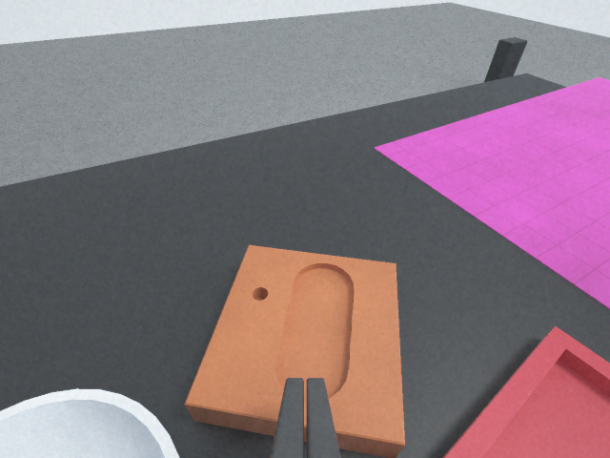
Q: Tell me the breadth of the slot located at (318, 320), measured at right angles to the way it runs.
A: 1 inch.
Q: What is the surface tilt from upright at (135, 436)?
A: 25°.
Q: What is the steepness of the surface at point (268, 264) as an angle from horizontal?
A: 0°.
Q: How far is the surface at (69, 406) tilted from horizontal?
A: 75°.
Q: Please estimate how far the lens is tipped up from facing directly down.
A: 47°.
